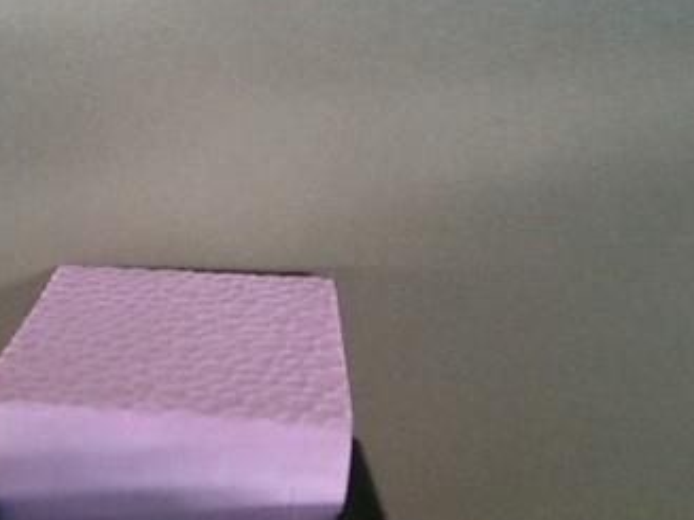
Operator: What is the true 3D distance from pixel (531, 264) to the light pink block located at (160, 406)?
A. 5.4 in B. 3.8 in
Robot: B
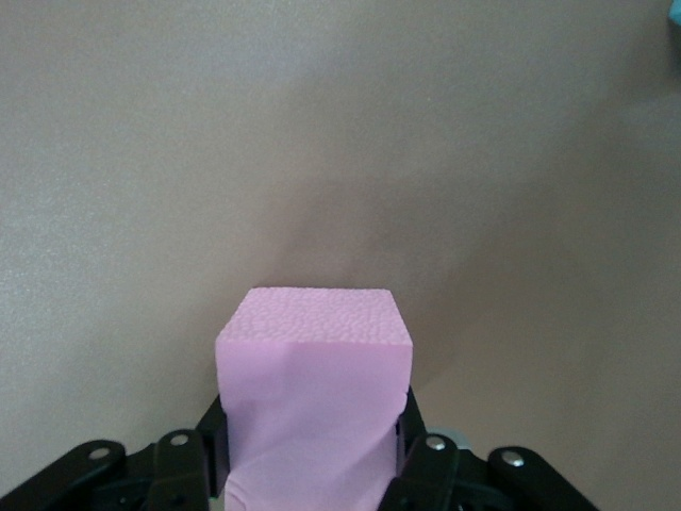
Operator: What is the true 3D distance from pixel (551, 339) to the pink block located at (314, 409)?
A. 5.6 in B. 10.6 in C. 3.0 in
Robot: A
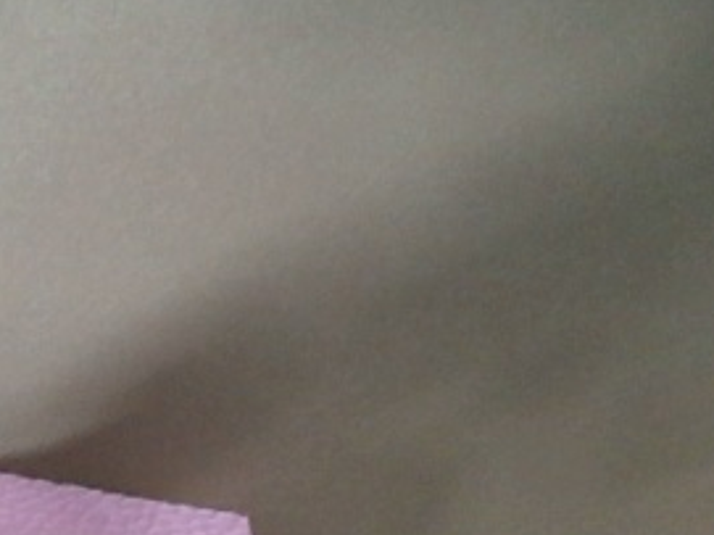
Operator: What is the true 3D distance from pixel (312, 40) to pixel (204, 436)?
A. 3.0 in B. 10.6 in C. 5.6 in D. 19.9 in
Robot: A
